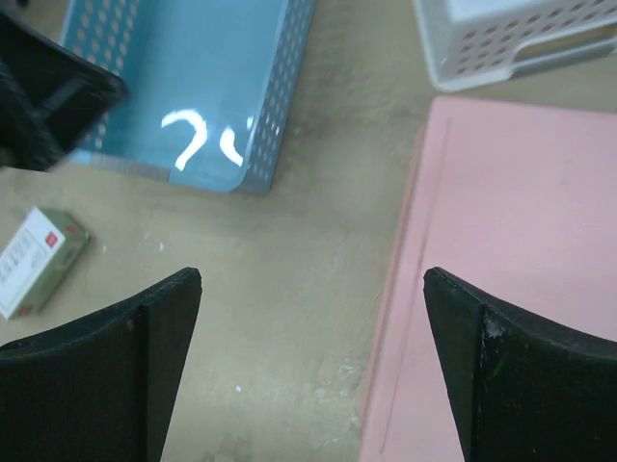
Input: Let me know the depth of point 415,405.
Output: About 24.9 centimeters.
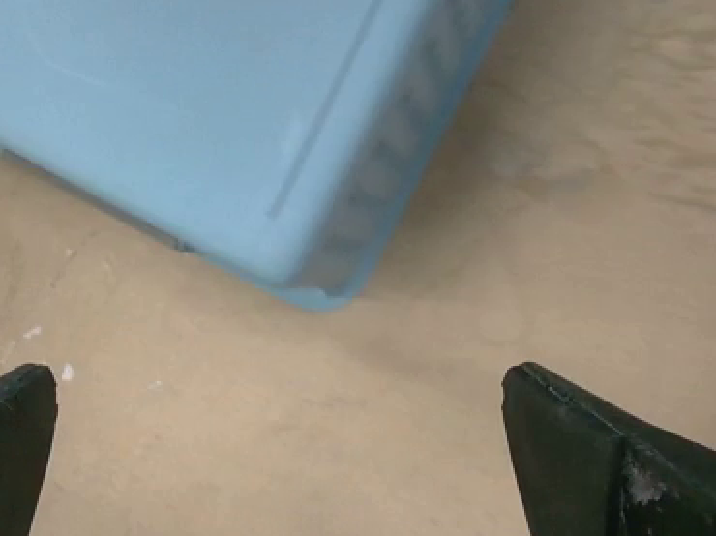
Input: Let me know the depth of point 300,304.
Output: About 27.8 centimeters.
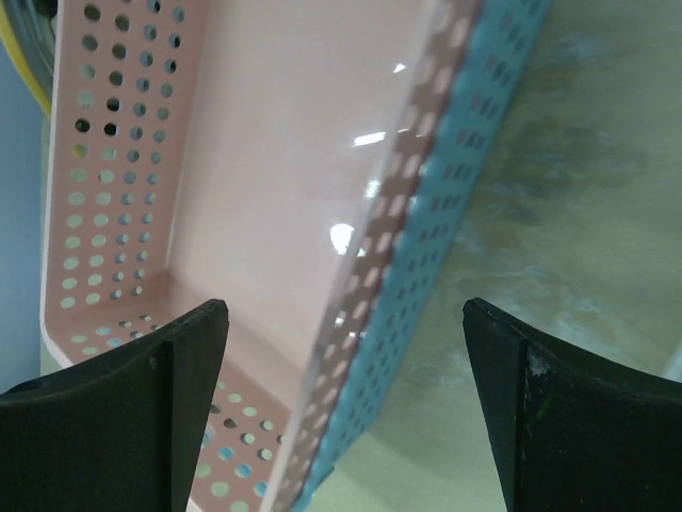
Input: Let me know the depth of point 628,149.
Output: About 18.6 centimeters.
